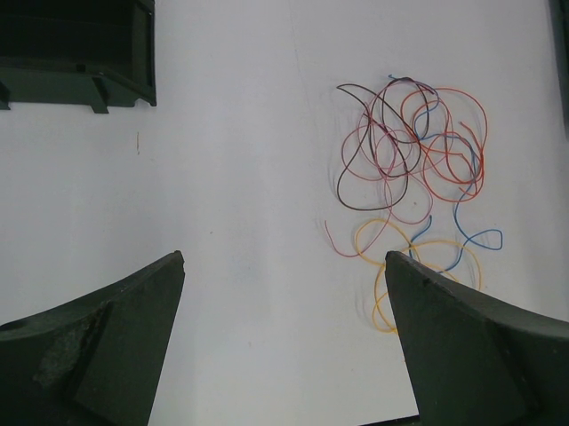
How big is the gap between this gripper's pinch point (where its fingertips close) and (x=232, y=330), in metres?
0.241

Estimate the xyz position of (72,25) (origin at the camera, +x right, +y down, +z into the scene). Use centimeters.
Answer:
(-23.3, -20.6, 37.2)

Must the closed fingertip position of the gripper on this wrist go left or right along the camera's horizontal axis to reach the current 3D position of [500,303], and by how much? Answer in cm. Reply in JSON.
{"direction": "right", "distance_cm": 5.7}

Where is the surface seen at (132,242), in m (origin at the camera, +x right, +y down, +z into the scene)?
(-0.157, 0.027, 0.352)

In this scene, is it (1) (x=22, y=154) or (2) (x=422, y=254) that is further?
(2) (x=422, y=254)

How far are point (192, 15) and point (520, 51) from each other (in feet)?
1.648

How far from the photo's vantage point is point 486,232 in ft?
1.527

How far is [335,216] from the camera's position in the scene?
0.414 metres

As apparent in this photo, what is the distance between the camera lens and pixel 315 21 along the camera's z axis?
0.456 m

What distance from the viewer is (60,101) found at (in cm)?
35.0

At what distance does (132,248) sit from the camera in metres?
0.351

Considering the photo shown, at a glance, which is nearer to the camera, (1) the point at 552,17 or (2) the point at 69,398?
(2) the point at 69,398

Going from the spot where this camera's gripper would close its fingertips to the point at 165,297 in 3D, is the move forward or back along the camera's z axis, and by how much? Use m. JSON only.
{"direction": "back", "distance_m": 0.023}

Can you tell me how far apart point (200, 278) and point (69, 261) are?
12.6 centimetres

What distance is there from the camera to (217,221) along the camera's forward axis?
1.239 feet

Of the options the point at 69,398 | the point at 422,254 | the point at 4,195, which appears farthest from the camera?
the point at 422,254

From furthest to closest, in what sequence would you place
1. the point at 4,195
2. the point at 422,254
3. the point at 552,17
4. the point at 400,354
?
the point at 552,17
the point at 422,254
the point at 400,354
the point at 4,195

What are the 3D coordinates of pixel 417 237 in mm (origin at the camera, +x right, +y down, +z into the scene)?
(164, 27, 437)

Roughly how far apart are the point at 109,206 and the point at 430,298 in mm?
337

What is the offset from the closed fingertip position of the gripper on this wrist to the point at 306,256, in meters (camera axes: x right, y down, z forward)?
(0.023, 0.028, 0.247)

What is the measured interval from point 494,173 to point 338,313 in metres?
0.306

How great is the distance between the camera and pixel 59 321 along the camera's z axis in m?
0.076

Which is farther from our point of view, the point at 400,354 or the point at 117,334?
the point at 400,354

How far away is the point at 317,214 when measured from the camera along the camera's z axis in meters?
0.409

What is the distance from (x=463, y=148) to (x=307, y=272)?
0.288 meters

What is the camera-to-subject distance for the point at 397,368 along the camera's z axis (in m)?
0.400

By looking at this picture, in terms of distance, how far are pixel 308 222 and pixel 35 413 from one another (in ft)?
1.138
